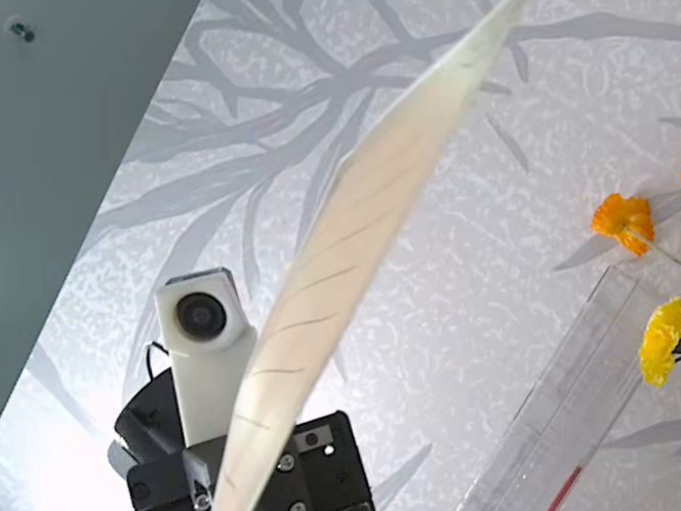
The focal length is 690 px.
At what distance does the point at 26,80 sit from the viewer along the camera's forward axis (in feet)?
6.990

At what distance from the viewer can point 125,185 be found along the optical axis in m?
0.918

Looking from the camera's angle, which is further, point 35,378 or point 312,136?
point 35,378

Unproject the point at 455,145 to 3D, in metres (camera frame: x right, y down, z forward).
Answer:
(0.130, -0.112, 0.781)

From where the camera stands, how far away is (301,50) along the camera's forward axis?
84.6cm

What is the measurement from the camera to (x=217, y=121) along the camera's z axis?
2.884ft

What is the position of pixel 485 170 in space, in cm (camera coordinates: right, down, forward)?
(16.1, -8.7, 76.9)

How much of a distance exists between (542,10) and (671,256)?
0.949ft

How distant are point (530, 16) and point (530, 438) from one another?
429 millimetres

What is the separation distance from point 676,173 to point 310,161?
1.333ft

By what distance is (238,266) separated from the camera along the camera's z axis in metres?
0.866

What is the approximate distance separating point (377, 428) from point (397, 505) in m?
0.087

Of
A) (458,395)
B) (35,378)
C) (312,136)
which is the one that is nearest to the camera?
(458,395)

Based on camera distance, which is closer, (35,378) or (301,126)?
(301,126)

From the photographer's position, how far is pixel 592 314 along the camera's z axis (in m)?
0.717

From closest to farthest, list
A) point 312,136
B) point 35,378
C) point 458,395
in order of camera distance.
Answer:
point 458,395 < point 312,136 < point 35,378

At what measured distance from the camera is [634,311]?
27.52 inches

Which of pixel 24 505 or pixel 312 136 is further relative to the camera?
pixel 24 505

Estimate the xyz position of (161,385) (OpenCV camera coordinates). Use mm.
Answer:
(-94, 71, 431)

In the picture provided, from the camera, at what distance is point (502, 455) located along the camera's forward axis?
2.460ft

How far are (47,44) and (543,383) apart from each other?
179.1 centimetres

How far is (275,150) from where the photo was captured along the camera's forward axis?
854 mm

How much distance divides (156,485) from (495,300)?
0.489 m
